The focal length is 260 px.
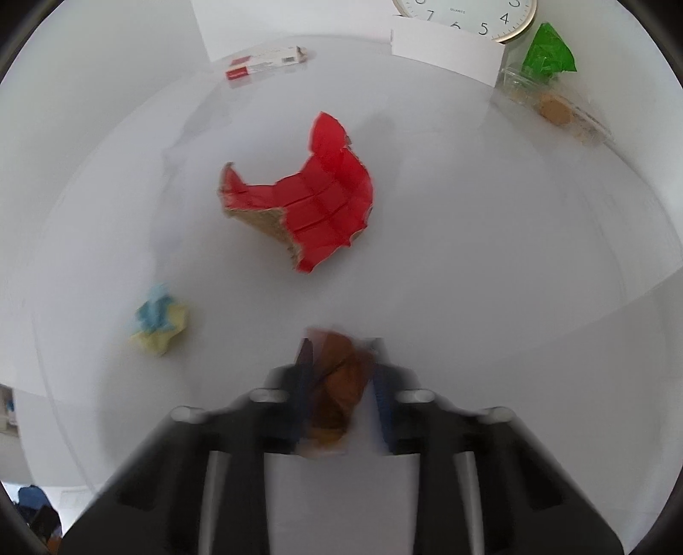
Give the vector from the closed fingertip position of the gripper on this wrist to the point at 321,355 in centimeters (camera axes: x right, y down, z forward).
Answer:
(-1.1, 0.1, -0.4)

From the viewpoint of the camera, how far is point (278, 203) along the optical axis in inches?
6.94

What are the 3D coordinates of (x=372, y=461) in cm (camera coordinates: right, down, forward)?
(1.6, 9.3, 11.0)

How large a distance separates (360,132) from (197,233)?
168 mm

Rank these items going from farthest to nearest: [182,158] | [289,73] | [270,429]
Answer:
[289,73] > [182,158] > [270,429]

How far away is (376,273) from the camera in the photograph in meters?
0.15

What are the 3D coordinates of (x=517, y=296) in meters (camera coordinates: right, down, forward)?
(0.113, 0.011, 0.141)

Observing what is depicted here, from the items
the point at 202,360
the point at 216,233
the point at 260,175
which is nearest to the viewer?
the point at 202,360

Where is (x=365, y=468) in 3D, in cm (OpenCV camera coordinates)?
(1.3, 9.7, 10.8)

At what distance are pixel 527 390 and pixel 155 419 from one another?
23.3 centimetres

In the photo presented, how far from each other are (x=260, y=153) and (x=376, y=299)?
17.2cm

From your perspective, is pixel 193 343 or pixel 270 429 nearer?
pixel 270 429

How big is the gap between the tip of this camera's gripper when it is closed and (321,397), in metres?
0.03

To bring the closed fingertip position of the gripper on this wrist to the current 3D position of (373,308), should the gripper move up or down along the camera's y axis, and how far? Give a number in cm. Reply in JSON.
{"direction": "up", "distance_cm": 2.0}

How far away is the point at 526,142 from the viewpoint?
21.3cm

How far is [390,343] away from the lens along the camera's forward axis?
0.14 metres

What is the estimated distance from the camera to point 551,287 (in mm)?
141

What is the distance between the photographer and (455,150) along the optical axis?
7.96 inches

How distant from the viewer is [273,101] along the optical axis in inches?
10.36

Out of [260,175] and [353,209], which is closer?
[353,209]

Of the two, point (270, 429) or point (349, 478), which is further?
point (349, 478)

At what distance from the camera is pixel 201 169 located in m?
0.21

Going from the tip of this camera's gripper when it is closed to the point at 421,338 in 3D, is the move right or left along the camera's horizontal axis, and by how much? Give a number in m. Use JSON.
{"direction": "right", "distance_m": 0.043}

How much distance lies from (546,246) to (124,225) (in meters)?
0.38

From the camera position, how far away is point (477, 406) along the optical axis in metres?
0.12

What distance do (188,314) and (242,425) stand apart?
0.374 feet
